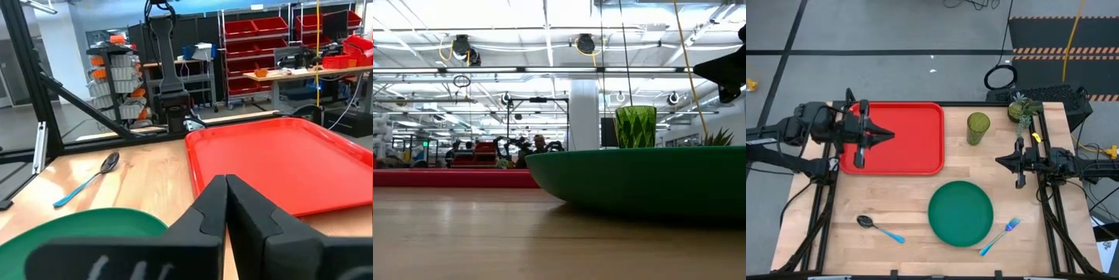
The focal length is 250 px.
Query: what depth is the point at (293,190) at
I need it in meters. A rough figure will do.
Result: approximately 0.41 m
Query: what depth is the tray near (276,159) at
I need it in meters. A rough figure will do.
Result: approximately 0.54 m
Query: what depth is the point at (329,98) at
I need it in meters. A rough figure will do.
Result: approximately 3.60 m
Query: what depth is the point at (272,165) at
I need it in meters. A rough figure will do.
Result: approximately 0.51 m
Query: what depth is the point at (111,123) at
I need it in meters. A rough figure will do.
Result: approximately 0.73 m
